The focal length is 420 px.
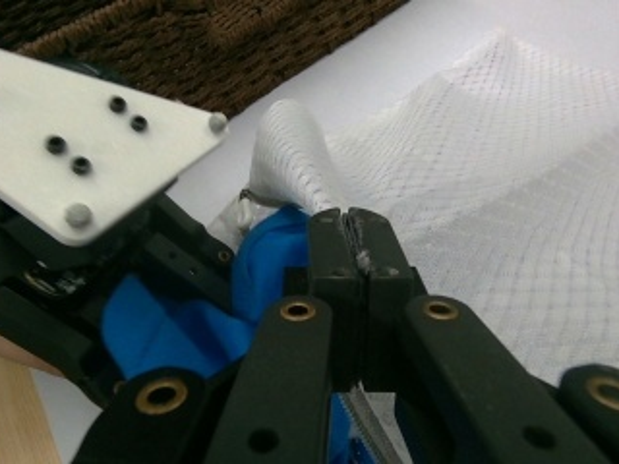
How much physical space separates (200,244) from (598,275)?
0.641 feet

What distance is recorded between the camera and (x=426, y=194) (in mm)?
256

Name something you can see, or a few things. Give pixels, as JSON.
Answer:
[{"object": "white mesh bag", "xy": [529, 182]}, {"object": "blue cloth", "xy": [190, 319]}]

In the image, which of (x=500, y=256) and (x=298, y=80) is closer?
(x=500, y=256)

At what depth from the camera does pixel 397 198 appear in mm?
259

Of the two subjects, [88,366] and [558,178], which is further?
[558,178]

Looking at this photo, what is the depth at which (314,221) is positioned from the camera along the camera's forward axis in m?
0.107

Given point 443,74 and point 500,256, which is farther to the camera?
point 443,74

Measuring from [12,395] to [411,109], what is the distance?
33.3 cm

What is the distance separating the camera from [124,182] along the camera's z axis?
10.4cm

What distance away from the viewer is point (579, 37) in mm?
304

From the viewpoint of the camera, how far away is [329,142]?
1.007 feet

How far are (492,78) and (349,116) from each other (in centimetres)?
10.8

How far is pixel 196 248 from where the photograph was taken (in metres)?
0.177

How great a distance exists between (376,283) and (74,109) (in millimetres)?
83

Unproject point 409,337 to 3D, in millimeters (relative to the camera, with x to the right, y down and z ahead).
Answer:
(17, 18, 71)

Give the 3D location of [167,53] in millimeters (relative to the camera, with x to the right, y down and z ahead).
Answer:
(-96, -122, 287)

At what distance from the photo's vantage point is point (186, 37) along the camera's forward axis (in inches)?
11.33
